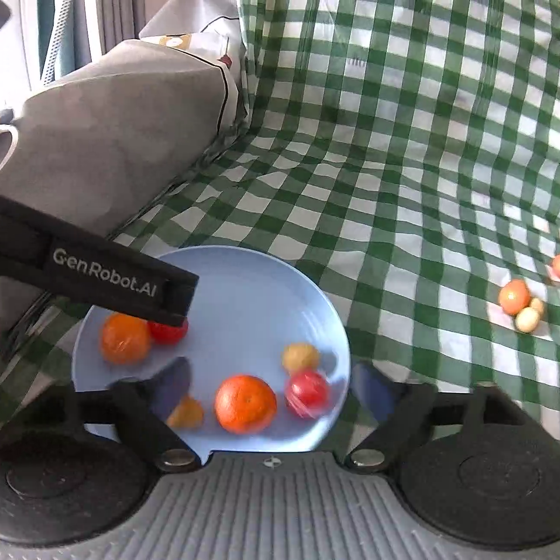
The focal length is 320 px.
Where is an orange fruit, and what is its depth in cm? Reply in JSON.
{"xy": [244, 401], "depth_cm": 18.4}
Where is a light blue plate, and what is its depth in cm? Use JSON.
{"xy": [251, 306], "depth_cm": 25.4}
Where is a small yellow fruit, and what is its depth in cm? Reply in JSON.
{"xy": [527, 319], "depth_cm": 24.9}
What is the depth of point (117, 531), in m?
0.035
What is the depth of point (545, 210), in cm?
39.2
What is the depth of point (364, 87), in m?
0.400
